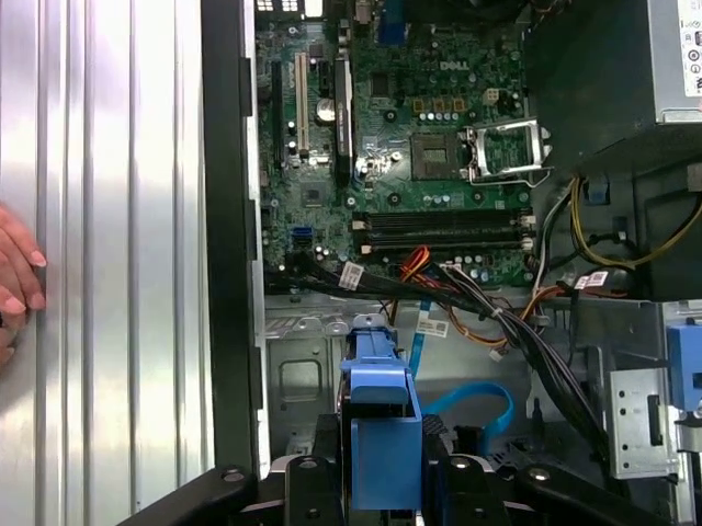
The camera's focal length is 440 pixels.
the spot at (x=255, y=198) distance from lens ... 22.8cm
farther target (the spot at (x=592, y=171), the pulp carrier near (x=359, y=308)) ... pulp carrier not found
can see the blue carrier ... yes
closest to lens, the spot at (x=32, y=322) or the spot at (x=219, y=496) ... the spot at (x=219, y=496)
